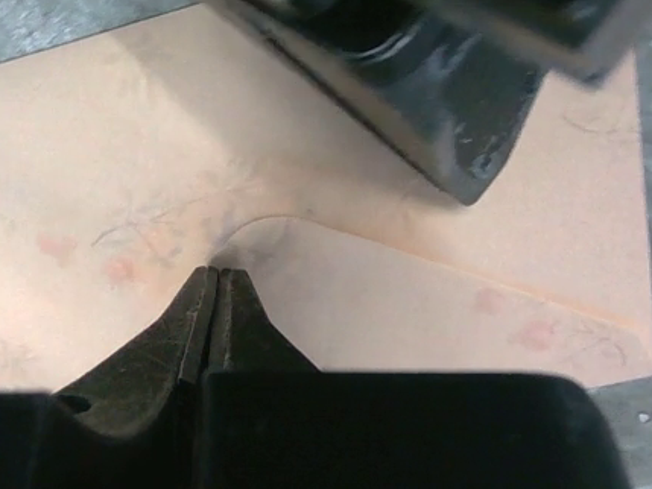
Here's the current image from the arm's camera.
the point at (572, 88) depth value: 138 mm
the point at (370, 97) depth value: 73 mm
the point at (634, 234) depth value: 154 mm
